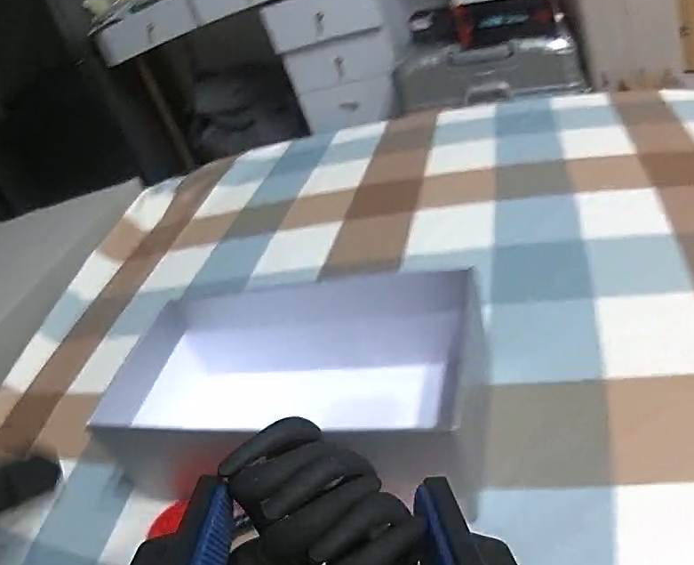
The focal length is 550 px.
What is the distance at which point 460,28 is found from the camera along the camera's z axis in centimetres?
118.8

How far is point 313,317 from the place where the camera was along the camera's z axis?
29.7 cm

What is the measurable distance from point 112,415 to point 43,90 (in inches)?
78.22

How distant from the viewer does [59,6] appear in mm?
1547

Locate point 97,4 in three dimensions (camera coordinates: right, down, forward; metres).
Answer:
(-0.881, -1.036, 1.661)

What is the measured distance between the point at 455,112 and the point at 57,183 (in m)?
1.990

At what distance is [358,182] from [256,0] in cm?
121.2

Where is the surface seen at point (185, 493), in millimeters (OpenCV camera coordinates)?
(-83, 107, 258)

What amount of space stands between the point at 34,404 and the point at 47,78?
1800mm

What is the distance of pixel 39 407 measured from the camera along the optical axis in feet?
1.260

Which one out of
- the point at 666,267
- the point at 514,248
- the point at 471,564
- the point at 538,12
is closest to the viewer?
the point at 471,564

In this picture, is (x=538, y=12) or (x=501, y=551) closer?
(x=501, y=551)

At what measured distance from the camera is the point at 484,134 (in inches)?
20.49

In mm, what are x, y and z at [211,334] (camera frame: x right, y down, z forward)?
(-84, 32, 332)

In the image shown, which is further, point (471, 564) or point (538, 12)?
point (538, 12)

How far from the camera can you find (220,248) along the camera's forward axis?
0.496 m

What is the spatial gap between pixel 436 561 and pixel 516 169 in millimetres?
405

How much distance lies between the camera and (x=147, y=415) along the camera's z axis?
0.930ft

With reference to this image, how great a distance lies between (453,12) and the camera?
1.180m

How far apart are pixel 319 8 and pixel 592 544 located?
154.8 centimetres

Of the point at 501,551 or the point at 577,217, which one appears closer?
the point at 501,551

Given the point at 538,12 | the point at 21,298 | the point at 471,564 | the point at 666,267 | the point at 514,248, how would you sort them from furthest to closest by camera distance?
the point at 538,12, the point at 21,298, the point at 514,248, the point at 666,267, the point at 471,564

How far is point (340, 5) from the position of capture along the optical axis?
4.674ft
